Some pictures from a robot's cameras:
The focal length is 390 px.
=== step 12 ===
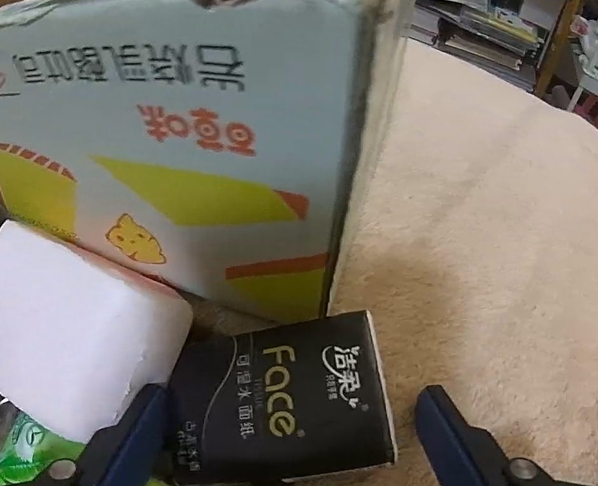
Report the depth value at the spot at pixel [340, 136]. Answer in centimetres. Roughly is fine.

6 centimetres

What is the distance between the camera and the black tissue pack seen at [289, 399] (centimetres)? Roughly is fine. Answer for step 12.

10 centimetres

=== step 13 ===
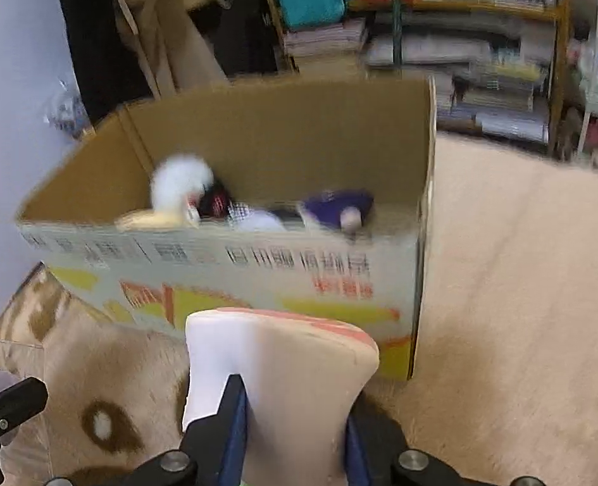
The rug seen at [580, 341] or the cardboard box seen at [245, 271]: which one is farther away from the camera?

the rug

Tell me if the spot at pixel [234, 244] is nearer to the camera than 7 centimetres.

nope

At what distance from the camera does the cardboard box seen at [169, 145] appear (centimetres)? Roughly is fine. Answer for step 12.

8 centimetres

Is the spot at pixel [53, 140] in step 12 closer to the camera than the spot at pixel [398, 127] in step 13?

yep

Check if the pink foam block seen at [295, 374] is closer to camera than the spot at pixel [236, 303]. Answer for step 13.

yep

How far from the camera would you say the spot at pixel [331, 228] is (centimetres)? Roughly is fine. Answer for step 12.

8 centimetres

